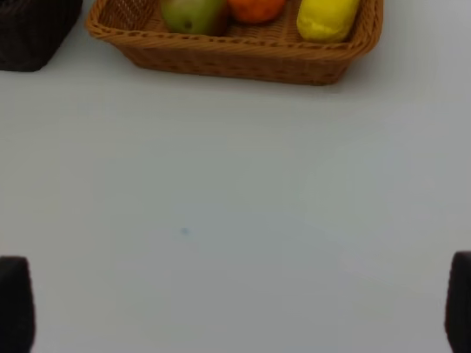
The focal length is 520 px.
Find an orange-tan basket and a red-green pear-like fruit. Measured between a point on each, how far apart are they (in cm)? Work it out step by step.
Orange-tan basket: pixel (235, 56), depth ~ 51.8 cm
Red-green pear-like fruit: pixel (194, 5), depth ~ 54.7 cm
Gap in the image plane ~ 7.2 cm
Depth gap = 54.7 - 51.8 = 2.9 cm
Distance = sqrt(gap in the image plane**2 + depth gap**2) = sqrt(7.2**2 + 2.9**2) = 7.8 cm
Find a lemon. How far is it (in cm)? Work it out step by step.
Pixel: (328, 7)
Edge pixels: (302, 1), (355, 17)
Span in the image = sqrt((355 - 302)**2 + (17 - 1)**2) = 55 px
True span ~ 5.7 cm
Distance = focal length * true span / span in the image = 520 * 5.7 / 55 = 53.9 cm
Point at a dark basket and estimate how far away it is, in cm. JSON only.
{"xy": [18, 32], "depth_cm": 53.8}
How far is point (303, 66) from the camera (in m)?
0.52
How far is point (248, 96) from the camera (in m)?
0.55
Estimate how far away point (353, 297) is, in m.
0.39
